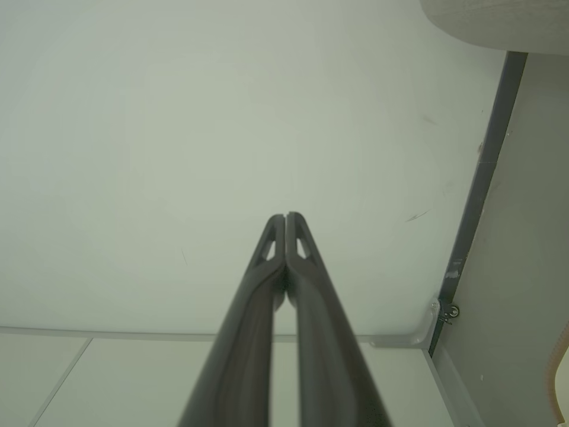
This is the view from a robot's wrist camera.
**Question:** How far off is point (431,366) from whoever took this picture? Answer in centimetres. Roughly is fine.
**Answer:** Roughly 101 centimeters.

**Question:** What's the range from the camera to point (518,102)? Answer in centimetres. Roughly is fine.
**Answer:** It's about 70 centimeters away.

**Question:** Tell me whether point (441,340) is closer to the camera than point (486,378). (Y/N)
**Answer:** N

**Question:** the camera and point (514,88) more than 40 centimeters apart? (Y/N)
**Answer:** Y

